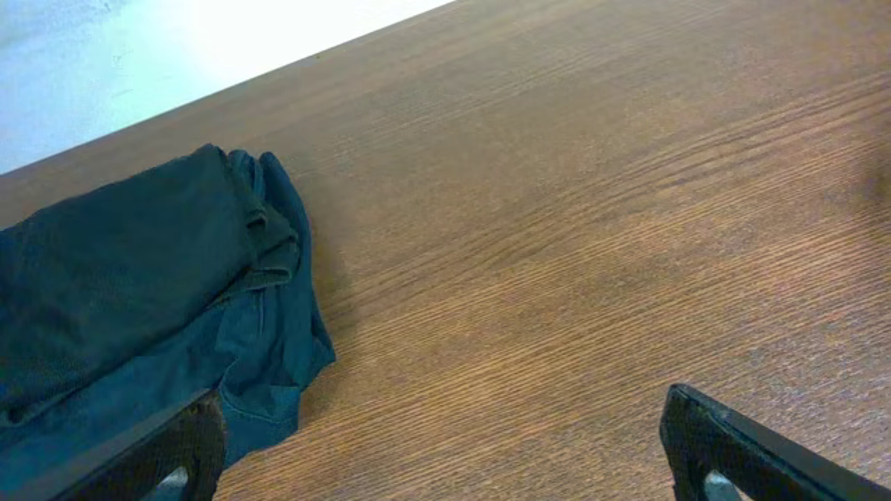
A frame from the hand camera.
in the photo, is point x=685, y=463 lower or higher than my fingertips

lower

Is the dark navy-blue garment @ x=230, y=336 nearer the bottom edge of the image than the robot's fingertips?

no

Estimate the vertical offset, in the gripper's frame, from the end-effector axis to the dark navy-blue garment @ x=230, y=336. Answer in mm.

down by 82 millimetres

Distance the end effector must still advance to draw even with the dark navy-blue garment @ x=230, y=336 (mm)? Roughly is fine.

136 millimetres

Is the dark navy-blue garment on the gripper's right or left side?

left

